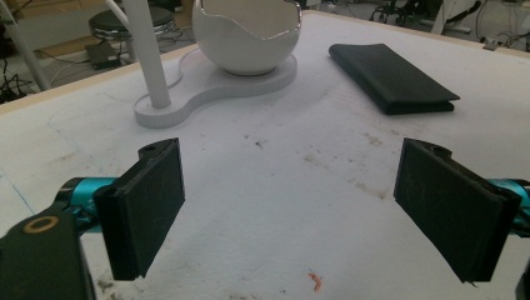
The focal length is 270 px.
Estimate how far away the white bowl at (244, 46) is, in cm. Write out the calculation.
Real size ~ 12.2 cm
Edge pixels: (195, 37), (298, 37)
Apparent size = 298 - 195 = 103 px
Depth = focal length * real size / apparent size = 270 * 12.2 / 103 = 32.0 cm
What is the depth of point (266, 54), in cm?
31.6
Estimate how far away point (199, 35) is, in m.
0.318
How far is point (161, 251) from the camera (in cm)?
17.6
